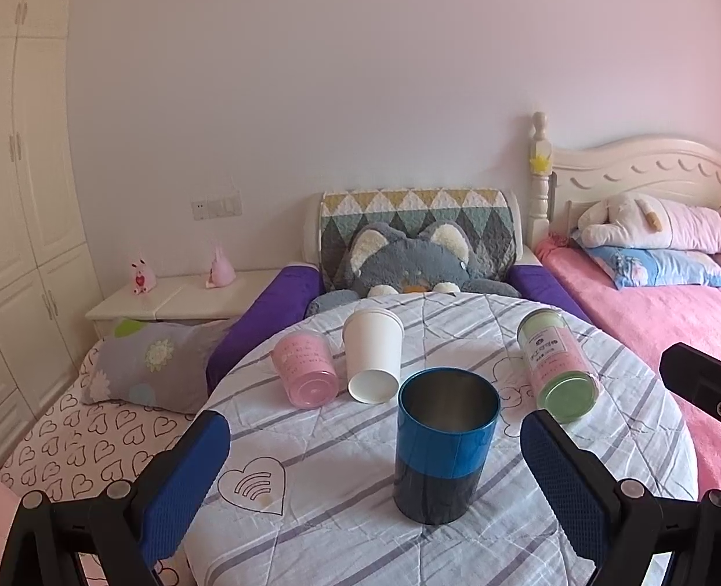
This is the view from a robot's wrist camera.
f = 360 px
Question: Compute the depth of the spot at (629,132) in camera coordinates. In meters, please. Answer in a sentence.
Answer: From the viewpoint of this photo, the spot at (629,132) is 1.044 meters away.

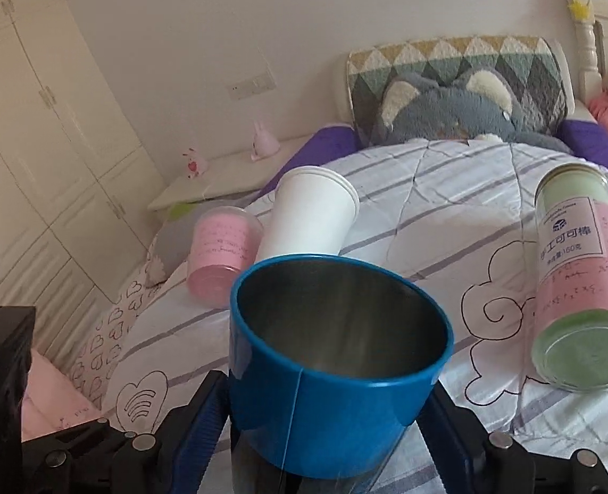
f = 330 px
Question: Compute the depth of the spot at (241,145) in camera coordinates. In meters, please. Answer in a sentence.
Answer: From the viewpoint of this photo, the spot at (241,145) is 1.542 meters away.

